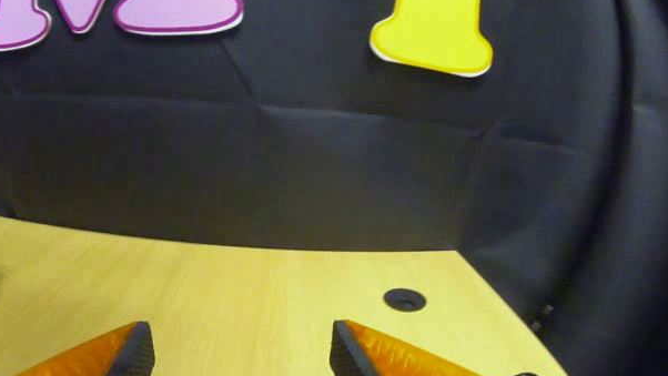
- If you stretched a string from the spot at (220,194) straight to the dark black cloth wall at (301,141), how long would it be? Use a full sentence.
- The actual distance between the spot at (220,194) and the dark black cloth wall at (301,141) is close to 13.9 cm.
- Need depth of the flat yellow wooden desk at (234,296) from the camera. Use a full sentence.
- In this image, the depth of the flat yellow wooden desk at (234,296) is roughly 39.5 cm.
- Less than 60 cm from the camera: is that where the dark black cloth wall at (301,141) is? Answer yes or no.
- yes
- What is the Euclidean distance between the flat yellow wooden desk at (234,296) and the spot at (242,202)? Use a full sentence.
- The straight-line distance between the flat yellow wooden desk at (234,296) and the spot at (242,202) is 15.3 cm.
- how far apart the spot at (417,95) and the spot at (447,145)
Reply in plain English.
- Straight-line distance, the spot at (417,95) to the spot at (447,145): 9.2 cm.
